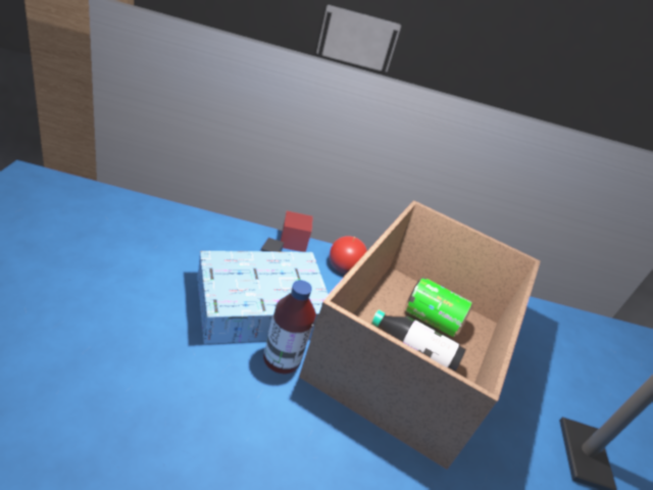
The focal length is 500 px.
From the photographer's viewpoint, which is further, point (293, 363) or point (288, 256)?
point (288, 256)

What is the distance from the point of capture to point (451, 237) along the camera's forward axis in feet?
3.205

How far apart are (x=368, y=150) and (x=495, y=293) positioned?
549mm

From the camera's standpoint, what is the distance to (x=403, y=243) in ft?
3.399

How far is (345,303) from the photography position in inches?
32.26

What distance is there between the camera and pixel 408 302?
937mm

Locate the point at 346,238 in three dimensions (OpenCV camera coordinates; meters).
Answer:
(0.040, -0.013, 1.006)

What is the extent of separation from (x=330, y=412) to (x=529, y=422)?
0.345 meters

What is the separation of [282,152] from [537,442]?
0.936m

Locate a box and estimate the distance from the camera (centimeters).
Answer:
(250, 291), 83.1 centimeters

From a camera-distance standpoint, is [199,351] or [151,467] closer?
[151,467]

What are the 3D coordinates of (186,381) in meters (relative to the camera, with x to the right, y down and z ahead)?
(-0.209, 0.203, 0.743)

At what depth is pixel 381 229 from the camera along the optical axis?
1.488m

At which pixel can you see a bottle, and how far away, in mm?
(420, 339), 850 mm

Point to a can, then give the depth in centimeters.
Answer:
(438, 306), 91.8 centimeters

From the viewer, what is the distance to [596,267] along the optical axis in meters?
1.477

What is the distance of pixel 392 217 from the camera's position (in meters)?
1.461

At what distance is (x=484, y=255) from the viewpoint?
3.154 feet

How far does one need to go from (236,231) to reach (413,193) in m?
0.572

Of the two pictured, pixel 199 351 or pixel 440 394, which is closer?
pixel 440 394

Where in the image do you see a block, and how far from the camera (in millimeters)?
[296,232], 1022 millimeters
